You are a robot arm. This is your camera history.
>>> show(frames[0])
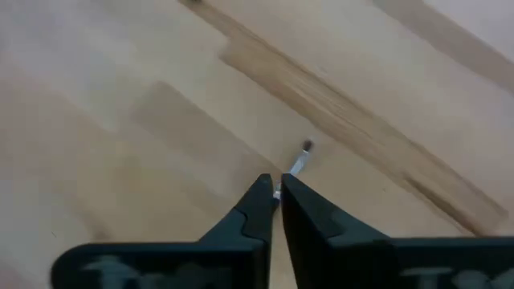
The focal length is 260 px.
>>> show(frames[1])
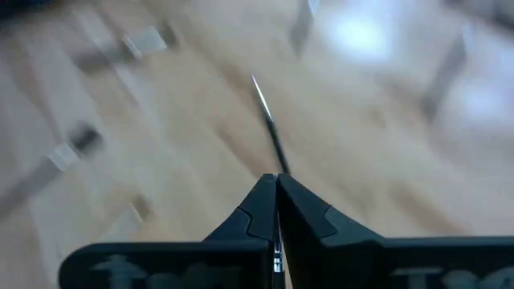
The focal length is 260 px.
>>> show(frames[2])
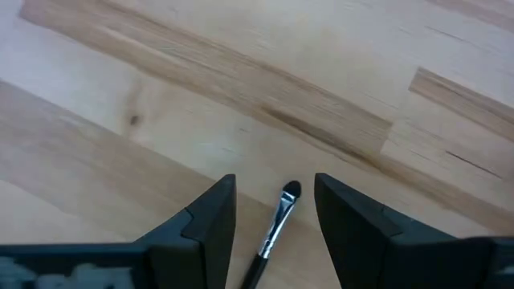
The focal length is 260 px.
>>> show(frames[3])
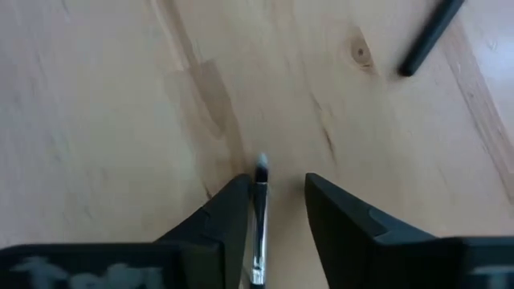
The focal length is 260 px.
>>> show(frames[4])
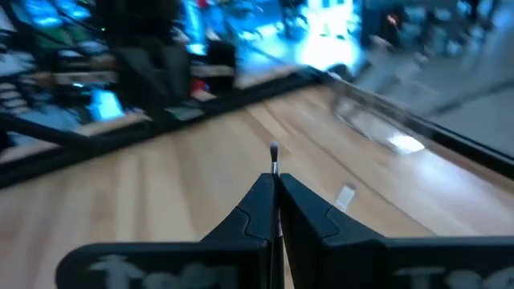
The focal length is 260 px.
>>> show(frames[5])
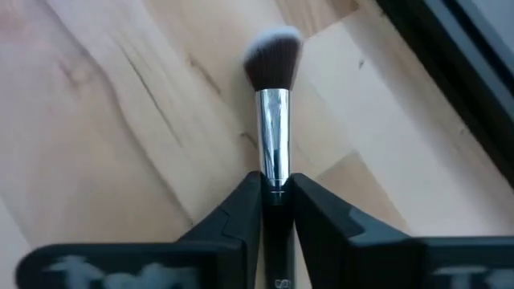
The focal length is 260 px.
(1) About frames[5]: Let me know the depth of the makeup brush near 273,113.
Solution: 0.098 metres
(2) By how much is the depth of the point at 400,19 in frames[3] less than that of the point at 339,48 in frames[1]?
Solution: 0.196 metres
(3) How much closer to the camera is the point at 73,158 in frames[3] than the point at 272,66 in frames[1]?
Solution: 0.199 metres
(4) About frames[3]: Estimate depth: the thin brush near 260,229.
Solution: 0.106 metres
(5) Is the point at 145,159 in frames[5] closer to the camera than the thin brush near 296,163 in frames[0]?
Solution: yes
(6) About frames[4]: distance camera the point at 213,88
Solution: 0.305 metres
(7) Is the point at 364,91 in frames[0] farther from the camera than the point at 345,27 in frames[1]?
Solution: no
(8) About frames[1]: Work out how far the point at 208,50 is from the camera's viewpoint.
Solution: 0.337 metres
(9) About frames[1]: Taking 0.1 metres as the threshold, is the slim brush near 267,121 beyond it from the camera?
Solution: yes
